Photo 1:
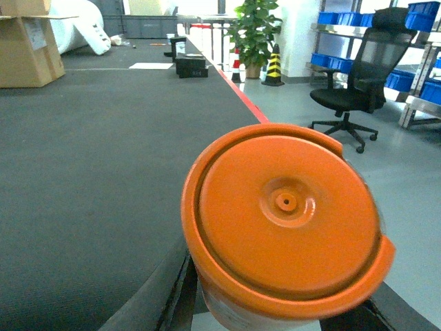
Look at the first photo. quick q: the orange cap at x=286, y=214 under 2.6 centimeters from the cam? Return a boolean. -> False
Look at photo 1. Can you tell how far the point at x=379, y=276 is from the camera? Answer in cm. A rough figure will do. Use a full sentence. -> The camera sees the point at x=379, y=276 at a depth of 6 centimeters.
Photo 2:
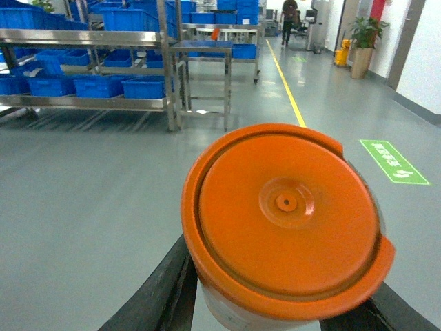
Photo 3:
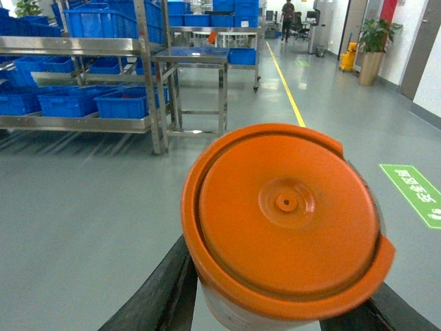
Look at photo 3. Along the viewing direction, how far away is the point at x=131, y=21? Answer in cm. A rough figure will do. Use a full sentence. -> The distance from the camera to the point at x=131, y=21 is 191 centimeters.
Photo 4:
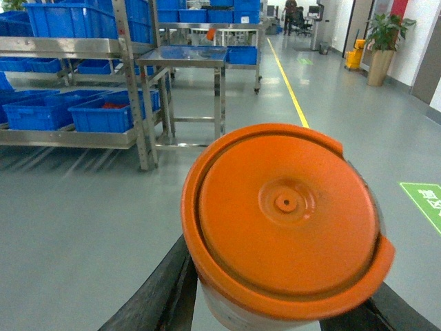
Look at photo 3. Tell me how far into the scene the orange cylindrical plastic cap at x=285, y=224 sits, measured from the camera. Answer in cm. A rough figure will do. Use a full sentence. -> The camera sees the orange cylindrical plastic cap at x=285, y=224 at a depth of 7 centimeters.
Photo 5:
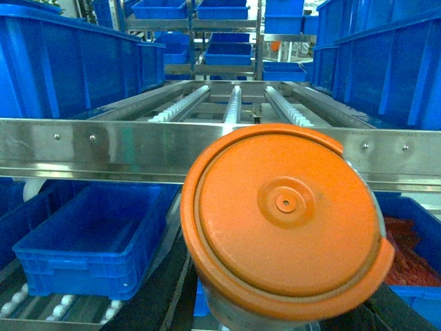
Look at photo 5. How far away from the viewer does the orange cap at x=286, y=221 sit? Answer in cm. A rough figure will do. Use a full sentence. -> The orange cap at x=286, y=221 sits 6 centimeters from the camera.
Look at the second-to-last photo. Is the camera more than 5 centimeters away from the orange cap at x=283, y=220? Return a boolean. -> True
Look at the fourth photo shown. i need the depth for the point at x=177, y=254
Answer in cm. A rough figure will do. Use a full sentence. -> The estimated depth of the point at x=177, y=254 from the camera is 7 centimeters.
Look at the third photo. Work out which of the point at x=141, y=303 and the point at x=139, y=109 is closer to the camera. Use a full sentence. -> When the point at x=141, y=303 and the point at x=139, y=109 are compared by distance to the camera, the closer is the point at x=141, y=303.
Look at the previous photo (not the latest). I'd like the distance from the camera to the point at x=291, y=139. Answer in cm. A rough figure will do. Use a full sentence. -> Relative to the camera, the point at x=291, y=139 sits at a depth of 7 centimeters.
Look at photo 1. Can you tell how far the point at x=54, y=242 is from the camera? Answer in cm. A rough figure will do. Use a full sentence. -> In camera coordinates, the point at x=54, y=242 has a depth of 39 centimeters.
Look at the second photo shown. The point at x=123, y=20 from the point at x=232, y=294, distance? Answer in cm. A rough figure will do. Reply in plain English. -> Straight-line distance, the point at x=123, y=20 to the point at x=232, y=294: 235 centimeters.
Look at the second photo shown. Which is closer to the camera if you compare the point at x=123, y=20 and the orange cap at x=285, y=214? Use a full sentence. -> Of the two, the point at x=123, y=20 and the orange cap at x=285, y=214, the one nearest the camera is the orange cap at x=285, y=214.
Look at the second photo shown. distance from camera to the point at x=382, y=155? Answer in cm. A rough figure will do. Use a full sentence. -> The point at x=382, y=155 lies at roughly 221 centimeters from the camera.
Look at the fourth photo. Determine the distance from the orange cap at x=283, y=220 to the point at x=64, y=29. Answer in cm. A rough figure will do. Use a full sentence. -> The straight-line distance between the orange cap at x=283, y=220 and the point at x=64, y=29 is 179 centimeters.
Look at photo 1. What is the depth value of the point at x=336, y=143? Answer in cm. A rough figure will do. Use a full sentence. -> The point at x=336, y=143 sits 7 centimeters from the camera.
